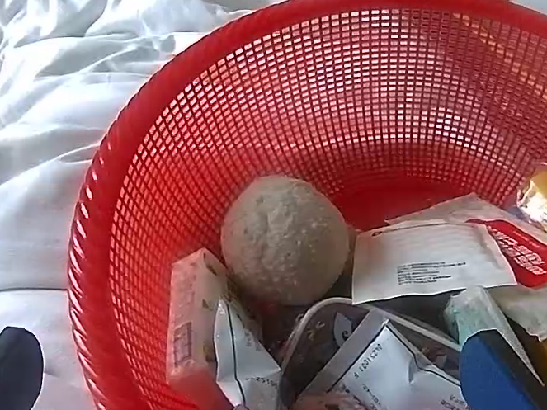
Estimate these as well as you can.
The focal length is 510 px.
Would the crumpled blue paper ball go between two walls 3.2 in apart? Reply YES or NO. There isn't a crumpled blue paper ball in this view.
How far should the jaws open to grab the beige fuzzy ball? Answer in a sentence. The physical width of the beige fuzzy ball comes out to 2.5 in.
